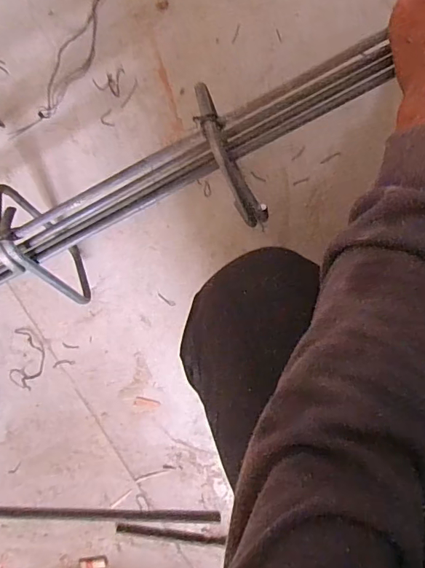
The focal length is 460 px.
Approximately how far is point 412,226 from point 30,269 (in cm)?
31.0

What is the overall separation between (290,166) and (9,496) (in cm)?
51.3

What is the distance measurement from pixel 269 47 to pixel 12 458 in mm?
550

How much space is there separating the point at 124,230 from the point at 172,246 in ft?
0.18

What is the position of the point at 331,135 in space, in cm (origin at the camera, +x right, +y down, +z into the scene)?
(12.2, -15.3, 45.6)

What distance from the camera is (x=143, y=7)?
1.449ft

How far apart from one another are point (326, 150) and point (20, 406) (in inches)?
17.90

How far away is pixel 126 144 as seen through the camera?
0.48m

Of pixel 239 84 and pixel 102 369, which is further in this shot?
pixel 102 369

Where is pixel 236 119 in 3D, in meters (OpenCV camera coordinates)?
(0.018, -0.127, 0.342)

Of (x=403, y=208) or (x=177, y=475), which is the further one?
(x=177, y=475)

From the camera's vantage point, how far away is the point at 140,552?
58.5 cm

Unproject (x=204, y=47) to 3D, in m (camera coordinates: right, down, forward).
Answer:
(-0.008, -0.241, 0.446)

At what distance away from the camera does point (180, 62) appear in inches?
17.79

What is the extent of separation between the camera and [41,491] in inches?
22.65

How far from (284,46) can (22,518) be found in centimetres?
62.9

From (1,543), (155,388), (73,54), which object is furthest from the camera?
(1,543)

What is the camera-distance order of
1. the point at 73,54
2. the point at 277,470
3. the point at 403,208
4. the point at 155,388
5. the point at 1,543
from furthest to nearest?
the point at 1,543 > the point at 155,388 > the point at 73,54 > the point at 403,208 > the point at 277,470

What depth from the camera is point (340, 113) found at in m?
0.45

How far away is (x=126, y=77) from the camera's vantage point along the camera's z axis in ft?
1.51

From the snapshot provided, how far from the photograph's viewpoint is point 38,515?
0.59m

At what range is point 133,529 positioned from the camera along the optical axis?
1.898 feet

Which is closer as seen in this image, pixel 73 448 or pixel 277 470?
pixel 277 470
